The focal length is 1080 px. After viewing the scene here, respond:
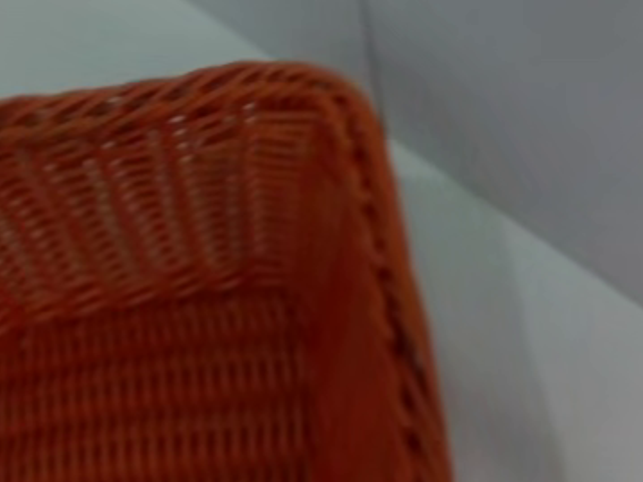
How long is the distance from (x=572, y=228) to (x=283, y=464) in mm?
129

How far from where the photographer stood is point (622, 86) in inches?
12.18

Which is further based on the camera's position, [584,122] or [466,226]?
[466,226]

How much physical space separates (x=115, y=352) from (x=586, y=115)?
0.612 feet

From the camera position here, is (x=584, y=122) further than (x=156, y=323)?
No

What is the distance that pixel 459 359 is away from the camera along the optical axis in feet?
1.259

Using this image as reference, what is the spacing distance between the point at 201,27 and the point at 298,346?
0.187 meters

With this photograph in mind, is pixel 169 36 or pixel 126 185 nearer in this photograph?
pixel 126 185

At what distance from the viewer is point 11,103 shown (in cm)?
35.4

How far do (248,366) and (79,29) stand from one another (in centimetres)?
21.5

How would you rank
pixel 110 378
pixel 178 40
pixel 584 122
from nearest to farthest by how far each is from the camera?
pixel 584 122 < pixel 110 378 < pixel 178 40

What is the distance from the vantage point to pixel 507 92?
1.168ft

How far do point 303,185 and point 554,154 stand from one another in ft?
0.274

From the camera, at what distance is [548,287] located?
1.296ft

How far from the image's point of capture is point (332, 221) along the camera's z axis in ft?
1.173

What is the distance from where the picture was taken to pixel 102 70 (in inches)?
19.56

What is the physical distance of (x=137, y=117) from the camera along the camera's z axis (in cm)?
34.7

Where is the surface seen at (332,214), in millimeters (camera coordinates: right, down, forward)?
(4, -9, 356)

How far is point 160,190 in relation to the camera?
1.224ft

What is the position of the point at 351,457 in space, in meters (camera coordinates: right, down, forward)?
(0.009, 0.063, 0.324)

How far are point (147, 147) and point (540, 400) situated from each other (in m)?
0.155

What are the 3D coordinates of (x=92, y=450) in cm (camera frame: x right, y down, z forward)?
(-7.9, 7.2, 37.7)

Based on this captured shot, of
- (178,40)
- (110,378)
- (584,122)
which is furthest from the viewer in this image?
(178,40)
